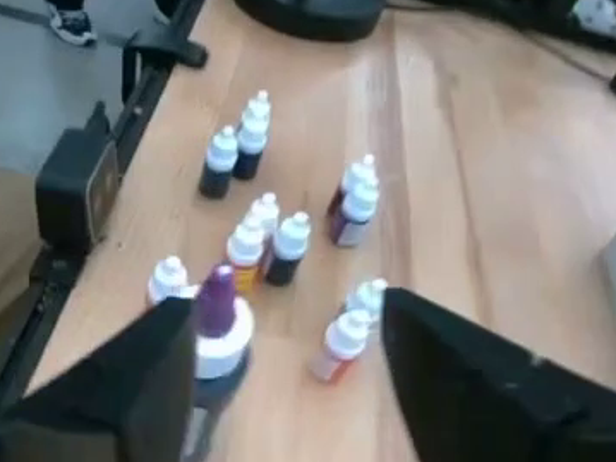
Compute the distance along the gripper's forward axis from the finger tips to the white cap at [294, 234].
In the pointing direction, the distance still to close between the jaws and the white cap at [294, 234] is 16.7 centimeters.
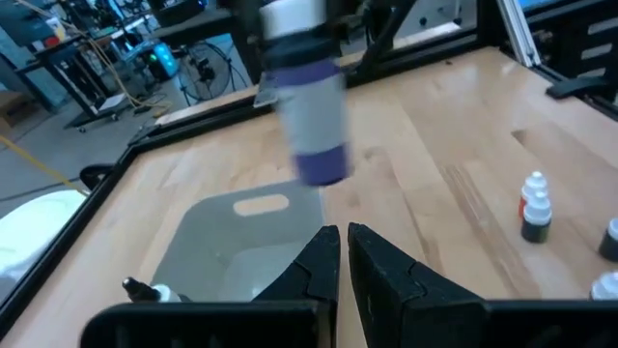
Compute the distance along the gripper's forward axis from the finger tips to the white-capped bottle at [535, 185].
In the pointing direction, the distance still to close between the jaws and the white-capped bottle at [535, 185] is 13.3 centimeters.
